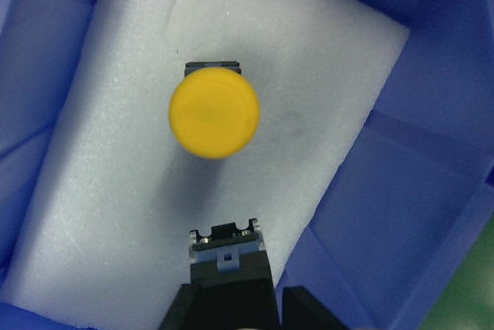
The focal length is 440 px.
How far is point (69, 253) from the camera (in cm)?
27.5
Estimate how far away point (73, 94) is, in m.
0.252
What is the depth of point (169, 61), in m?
0.249
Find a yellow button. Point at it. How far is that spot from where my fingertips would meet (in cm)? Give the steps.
Where the fingertips would meet: at (240, 308), depth ≈ 16.0 cm
Yellow button: at (213, 104), depth ≈ 18.1 cm
Ahead = object depth − fingertip depth = 18.1 − 16.0 = 2.1 cm
Right of the fingertips ≈ -0.9 cm
Down from the fingertips ≈ -7.6 cm
Straight-line distance = √(ahead² + right² + down²) = √(2.1² + (-0.9)² + (-7.6)²) = 7.9 cm
